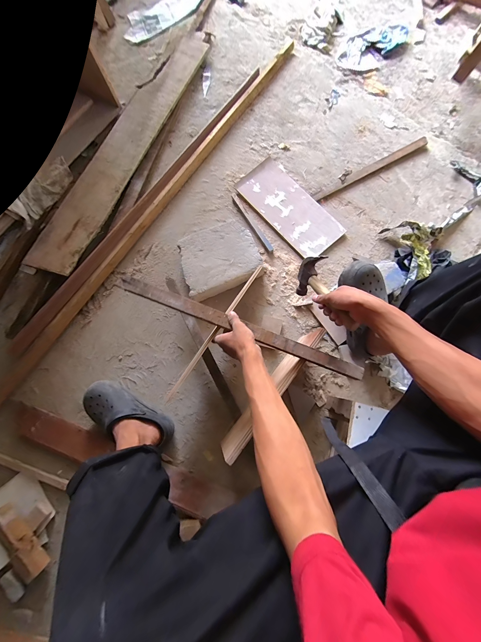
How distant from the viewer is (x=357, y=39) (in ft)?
3.423

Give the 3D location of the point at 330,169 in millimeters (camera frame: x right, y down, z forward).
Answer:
(335, -562, 880)

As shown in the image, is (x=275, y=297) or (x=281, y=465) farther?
(x=275, y=297)

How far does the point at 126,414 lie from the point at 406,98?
5.191 ft

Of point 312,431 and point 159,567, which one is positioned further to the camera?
point 312,431

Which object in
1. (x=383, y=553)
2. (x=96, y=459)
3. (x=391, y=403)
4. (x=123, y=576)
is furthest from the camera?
(x=391, y=403)

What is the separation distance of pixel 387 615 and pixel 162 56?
1.655 metres

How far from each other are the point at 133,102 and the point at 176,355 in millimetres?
1003

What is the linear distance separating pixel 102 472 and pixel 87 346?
17.72 inches

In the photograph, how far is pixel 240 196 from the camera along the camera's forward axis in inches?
33.89

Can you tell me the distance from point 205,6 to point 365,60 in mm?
759

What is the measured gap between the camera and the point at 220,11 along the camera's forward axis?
1083mm

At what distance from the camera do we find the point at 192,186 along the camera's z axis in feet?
2.918

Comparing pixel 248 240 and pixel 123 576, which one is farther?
pixel 248 240

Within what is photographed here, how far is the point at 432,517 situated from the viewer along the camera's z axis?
10.26 inches

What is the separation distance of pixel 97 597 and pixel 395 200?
1.160 m

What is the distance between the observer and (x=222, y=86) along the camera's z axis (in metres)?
0.993

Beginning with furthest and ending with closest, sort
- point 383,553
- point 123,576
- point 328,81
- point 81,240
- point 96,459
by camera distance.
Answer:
1. point 328,81
2. point 81,240
3. point 96,459
4. point 383,553
5. point 123,576

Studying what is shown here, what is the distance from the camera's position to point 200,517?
24.57 inches

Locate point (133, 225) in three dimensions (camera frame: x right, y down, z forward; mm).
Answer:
(-371, -332, 823)

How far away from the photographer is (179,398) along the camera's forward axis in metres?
0.720

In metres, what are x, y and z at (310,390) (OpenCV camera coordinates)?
(0.210, 0.207, 0.708)

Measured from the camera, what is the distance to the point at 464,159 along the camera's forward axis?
2.886 ft
